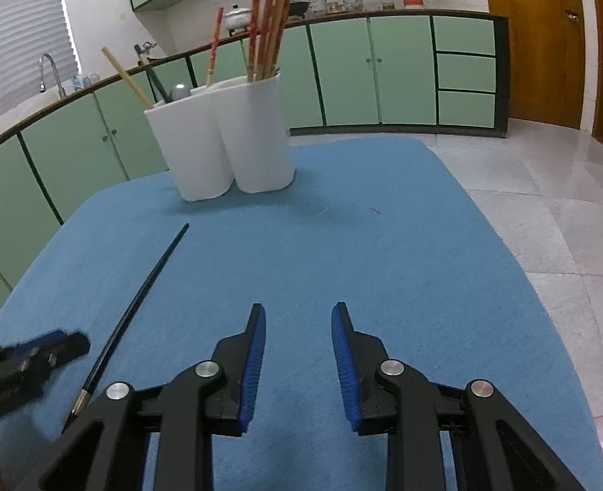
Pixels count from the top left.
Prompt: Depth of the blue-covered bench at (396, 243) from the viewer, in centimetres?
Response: roughly 22.9 cm

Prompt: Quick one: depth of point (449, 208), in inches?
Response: roughly 9.9 in

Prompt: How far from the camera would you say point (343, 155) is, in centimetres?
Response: roughly 37.5 cm

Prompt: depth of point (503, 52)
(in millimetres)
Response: roughly 1171 mm

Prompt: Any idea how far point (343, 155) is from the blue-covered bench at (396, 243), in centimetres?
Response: roughly 18.6 cm

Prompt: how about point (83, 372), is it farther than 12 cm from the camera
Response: yes

